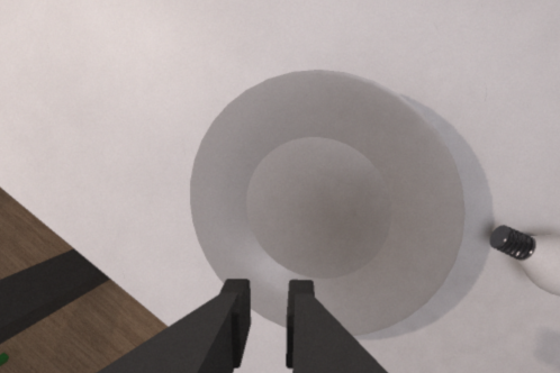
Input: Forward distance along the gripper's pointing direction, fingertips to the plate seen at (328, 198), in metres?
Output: 0.111
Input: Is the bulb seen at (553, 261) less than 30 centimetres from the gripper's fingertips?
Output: yes
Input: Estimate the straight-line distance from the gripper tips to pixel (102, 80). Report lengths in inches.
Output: 10.1
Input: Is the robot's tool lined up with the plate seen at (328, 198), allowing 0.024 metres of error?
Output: no
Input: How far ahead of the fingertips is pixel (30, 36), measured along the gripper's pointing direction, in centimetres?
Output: 18.6
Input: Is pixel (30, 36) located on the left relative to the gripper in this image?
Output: yes
